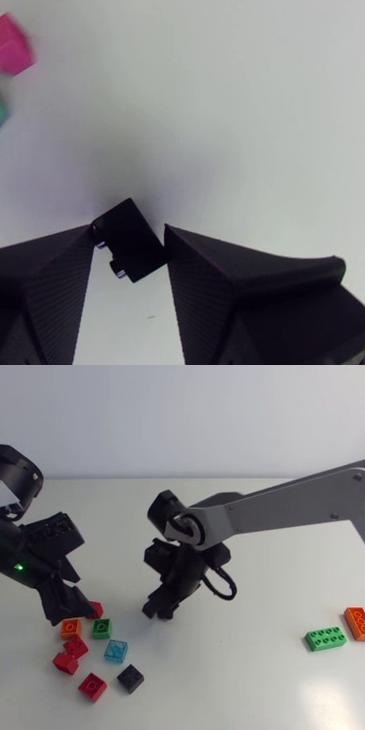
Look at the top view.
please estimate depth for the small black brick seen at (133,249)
9.8 centimetres
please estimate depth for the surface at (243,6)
14.3 centimetres
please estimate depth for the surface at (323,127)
14.2 centimetres
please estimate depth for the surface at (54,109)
12.8 centimetres
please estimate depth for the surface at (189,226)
13.1 centimetres
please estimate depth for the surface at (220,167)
13.4 centimetres
